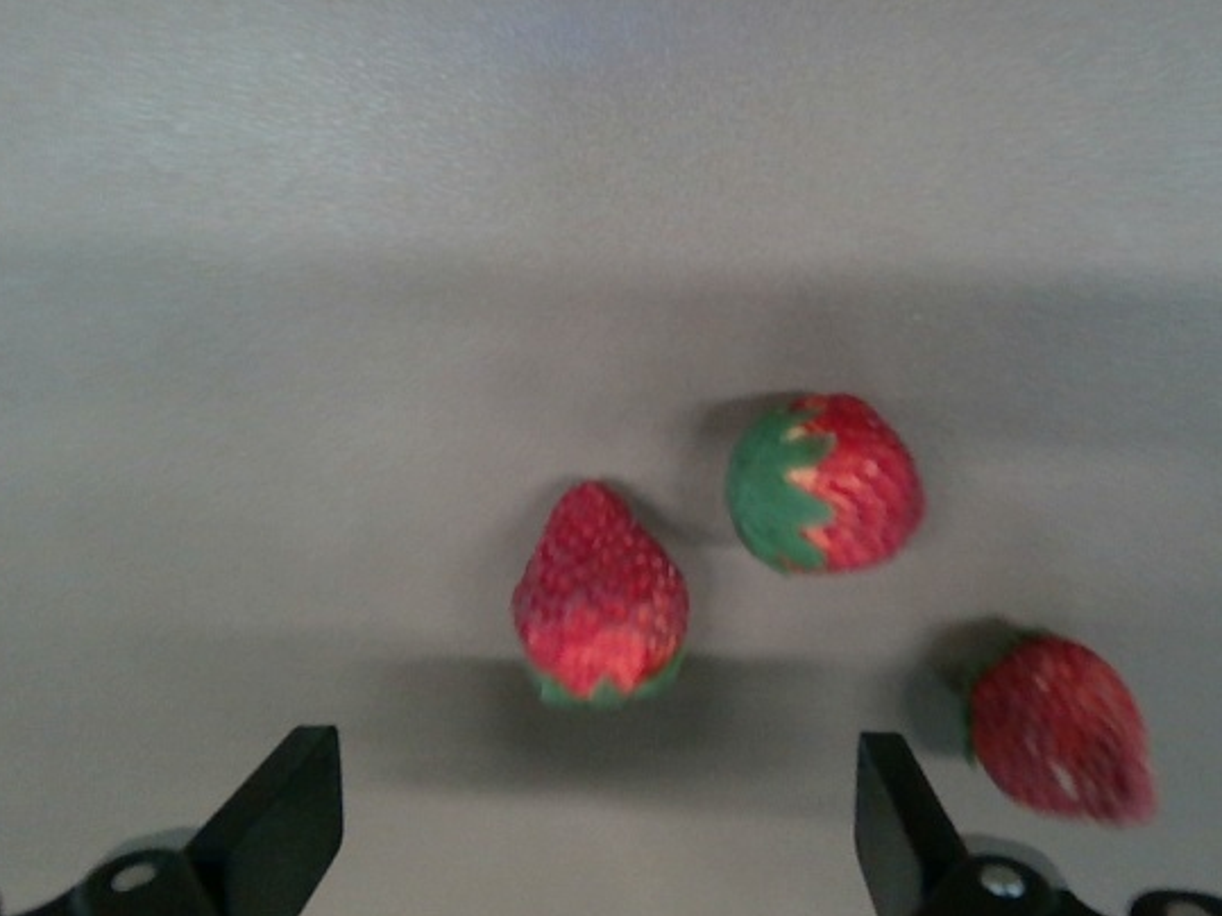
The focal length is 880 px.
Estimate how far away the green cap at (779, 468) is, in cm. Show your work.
True span: about 2.6 cm
Edges: (779, 409), (779, 570)
Apparent span = 570 - 409 = 161 px
Distance = focal length * true span / apparent span = 880 * 2.6 / 161 = 14.2 cm
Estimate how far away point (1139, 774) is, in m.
0.149
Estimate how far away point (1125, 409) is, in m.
0.159
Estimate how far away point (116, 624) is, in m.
0.177
